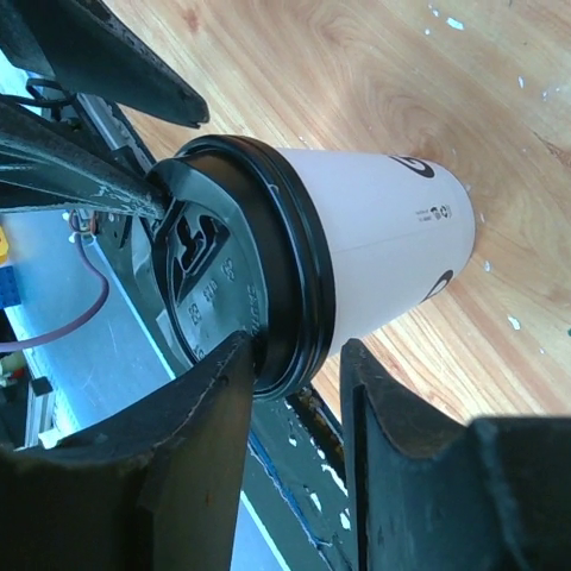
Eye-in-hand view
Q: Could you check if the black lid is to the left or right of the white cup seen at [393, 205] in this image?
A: left
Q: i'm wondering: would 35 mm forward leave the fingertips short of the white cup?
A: yes
